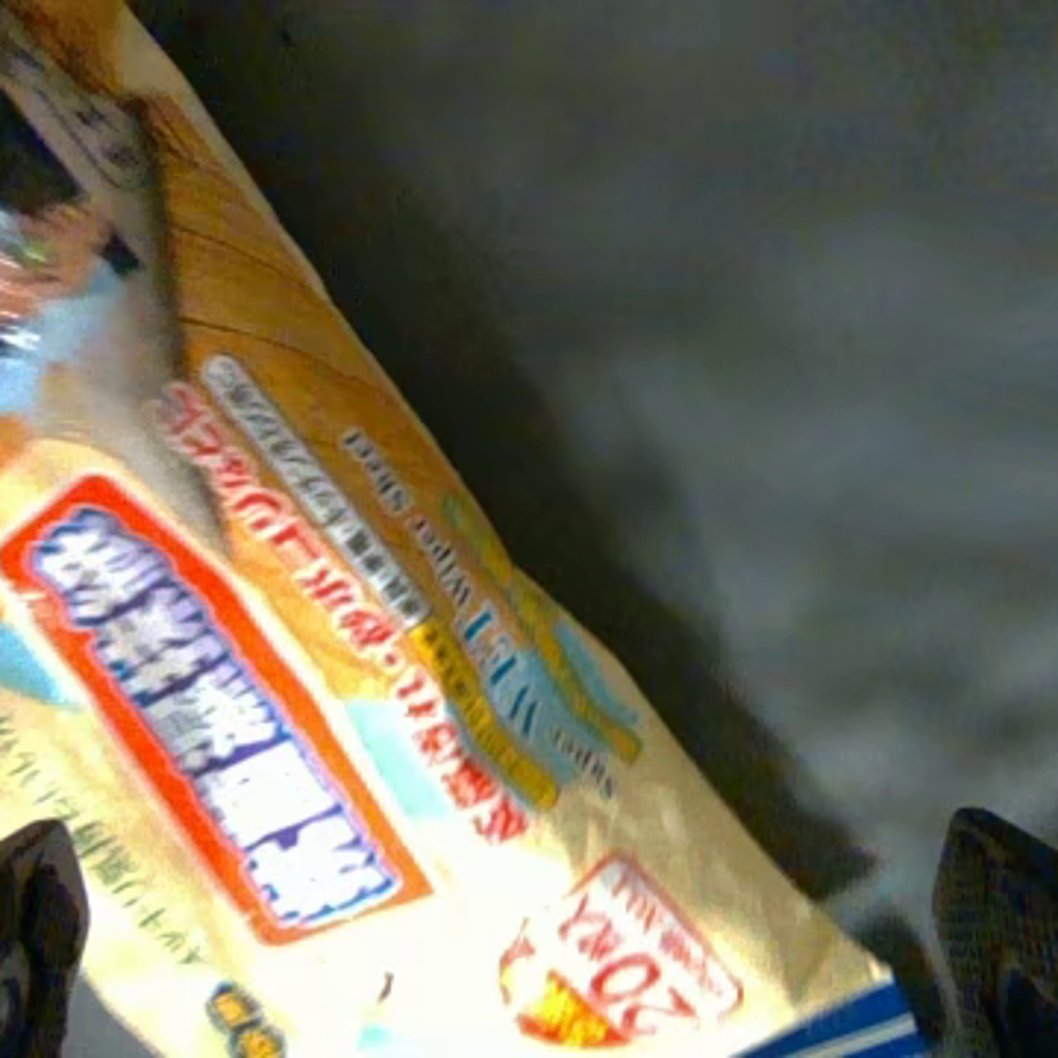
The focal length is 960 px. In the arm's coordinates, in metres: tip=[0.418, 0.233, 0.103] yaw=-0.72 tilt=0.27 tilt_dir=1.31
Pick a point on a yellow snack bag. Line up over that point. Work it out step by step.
Yellow snack bag: pixel (27, 424)
Where the gripper would land: (551, 686)
Offset right in the picture ≈ -0.073 m
Offset up in the picture ≈ 0.039 m
Picture right, in the arm's axes = (cos(yaw), sin(yaw)) = (cos(-0.72), sin(-0.72)) = (0.752, -0.659)
Picture up, in the arm's axes = (-sin(yaw), cos(yaw)) = (0.659, 0.752)
Move = offset right × picture right + offset up × picture up = -0.073 × (0.752, -0.659) + 0.039 × (0.659, 0.752) = (-0.029, 0.077) m
New position = tip + move = (0.418, 0.233) + (-0.029, 0.077) = (0.389, 0.310) m
Distance to move = √((-0.029)² + 0.077²) = 0.082 m
Lined up before the move (within 0.02 m)? 0.082 ≥ 0.02, so no
